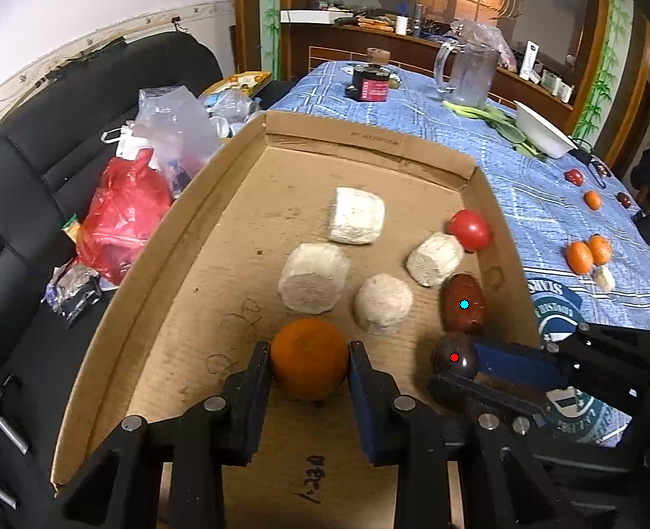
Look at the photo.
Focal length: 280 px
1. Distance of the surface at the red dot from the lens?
It's about 4.3in away.
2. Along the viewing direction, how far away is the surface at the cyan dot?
Somewhere near 5.5in.
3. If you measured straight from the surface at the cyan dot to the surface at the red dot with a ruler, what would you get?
They're about 1.6in apart.
